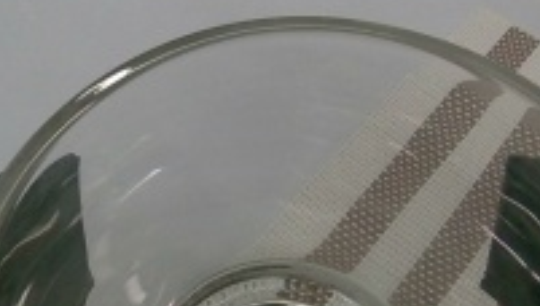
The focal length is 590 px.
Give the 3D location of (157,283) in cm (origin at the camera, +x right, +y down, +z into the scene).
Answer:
(-2.7, 3.1, 13.8)

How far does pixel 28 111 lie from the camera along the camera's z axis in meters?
0.18

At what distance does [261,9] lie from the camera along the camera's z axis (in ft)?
0.68

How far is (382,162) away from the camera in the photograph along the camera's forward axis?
0.17 metres

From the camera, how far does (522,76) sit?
19.7cm

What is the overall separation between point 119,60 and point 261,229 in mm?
78

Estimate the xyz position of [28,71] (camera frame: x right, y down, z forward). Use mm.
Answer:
(-78, -27, 185)

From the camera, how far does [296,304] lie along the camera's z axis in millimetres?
140

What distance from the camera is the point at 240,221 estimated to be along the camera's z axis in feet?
0.51

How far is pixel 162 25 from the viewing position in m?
0.20

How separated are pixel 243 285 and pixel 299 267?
0.01 metres

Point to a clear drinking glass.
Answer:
(208, 165)

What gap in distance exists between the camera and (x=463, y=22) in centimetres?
21.1

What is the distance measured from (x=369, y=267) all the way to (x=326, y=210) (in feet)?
0.07
